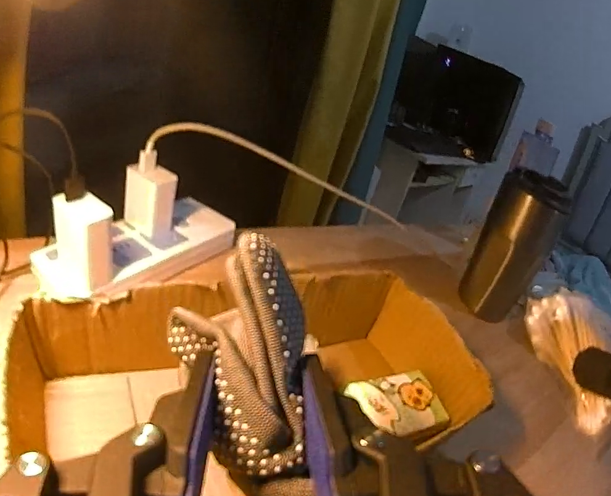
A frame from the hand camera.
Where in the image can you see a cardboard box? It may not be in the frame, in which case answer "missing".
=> (85, 329)
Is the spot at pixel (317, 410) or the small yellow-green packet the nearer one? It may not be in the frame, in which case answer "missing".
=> spot at pixel (317, 410)
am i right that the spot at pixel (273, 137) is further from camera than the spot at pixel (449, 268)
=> yes
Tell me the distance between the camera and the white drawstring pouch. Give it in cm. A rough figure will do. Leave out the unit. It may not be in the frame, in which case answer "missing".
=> missing
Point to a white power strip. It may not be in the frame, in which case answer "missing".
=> (159, 256)
